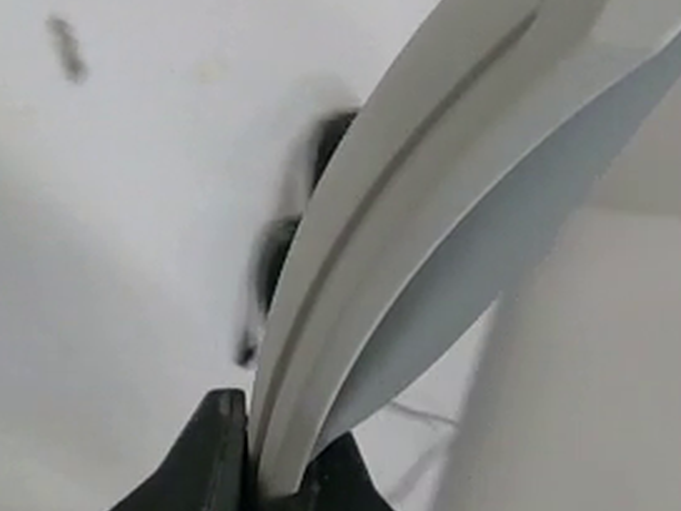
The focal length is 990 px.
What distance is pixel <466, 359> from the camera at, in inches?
Somewhere near 36 in.
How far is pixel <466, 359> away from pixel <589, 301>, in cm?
Best guess: 18 cm.
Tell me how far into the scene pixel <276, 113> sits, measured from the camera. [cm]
The depth is 61 cm.
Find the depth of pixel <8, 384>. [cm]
It's roughly 45 cm from the lens.
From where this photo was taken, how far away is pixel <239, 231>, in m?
I'd say 0.59 m.
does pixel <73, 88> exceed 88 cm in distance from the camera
no
